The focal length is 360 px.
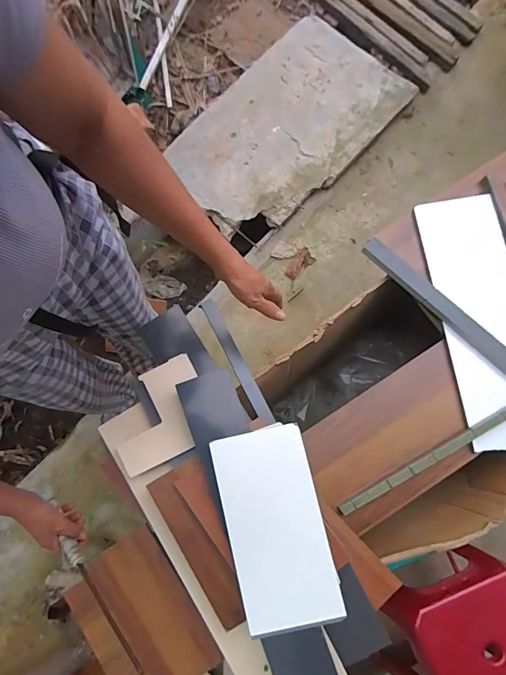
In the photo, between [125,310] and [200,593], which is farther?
[125,310]

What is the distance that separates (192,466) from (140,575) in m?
0.243

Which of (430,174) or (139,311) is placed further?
(430,174)

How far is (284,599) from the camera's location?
1.609 feet

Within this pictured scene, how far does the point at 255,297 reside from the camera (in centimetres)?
52.0

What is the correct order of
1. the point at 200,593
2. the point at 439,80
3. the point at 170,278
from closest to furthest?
the point at 200,593 → the point at 170,278 → the point at 439,80

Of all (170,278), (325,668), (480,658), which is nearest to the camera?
(325,668)

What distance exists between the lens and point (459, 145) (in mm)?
1766

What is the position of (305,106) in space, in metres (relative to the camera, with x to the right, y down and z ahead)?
(0.195, -0.910, 1.689)

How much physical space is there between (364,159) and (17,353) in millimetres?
1615

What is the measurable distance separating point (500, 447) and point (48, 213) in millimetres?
794

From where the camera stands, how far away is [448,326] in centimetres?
75.8

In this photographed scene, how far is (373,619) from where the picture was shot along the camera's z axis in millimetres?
558

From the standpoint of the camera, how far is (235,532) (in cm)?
52.6

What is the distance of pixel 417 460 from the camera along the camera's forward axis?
2.157 feet

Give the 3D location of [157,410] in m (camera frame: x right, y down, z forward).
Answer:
(-0.175, 0.138, 0.624)

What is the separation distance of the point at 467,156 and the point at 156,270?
4.552 feet

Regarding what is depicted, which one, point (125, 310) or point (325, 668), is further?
point (125, 310)

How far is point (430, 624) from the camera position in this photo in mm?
685

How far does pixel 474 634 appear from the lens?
2.257 feet

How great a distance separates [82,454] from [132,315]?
0.733 m

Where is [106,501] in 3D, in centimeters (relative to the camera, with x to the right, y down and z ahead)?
(-50.2, 56.4, 110.4)

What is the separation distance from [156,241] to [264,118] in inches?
26.13
